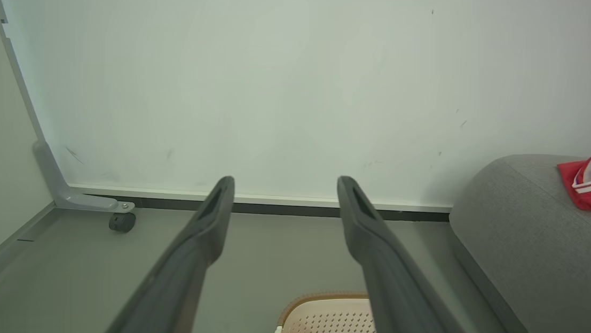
Operator: How far does the spot at pixel (339, 285) sit from the spot at pixel (472, 12)? I need it in inches.
Robot: 28.1 inches
Operator: Need the closer of the spot at pixel (339, 285) and the spot at pixel (121, 185) to the camera.
Robot: the spot at pixel (339, 285)
Operator: Compute the norm of the vector from the spot at pixel (318, 233) to the spot at pixel (249, 18). I need it in inches.
Robot: 23.7 inches
Operator: Between the spot at pixel (156, 212) and the spot at pixel (121, 185), what's the distance? I need it in inches.
Robot: 5.1 inches
Operator: What's the range from the camera to the spot at pixel (472, 12)? I need it in inches.
Robot: 23.4 inches
Operator: Pick the farther one: the spot at pixel (395, 275) or the spot at pixel (249, 18).
Robot: the spot at pixel (249, 18)
Operator: distance from camera to the spot at pixel (318, 233)? I need it in inches.
Robot: 31.3 inches
Operator: Where along the depth axis is the spot at pixel (156, 212), counting from the camera? I need it in inches.
Robot: 30.5 inches
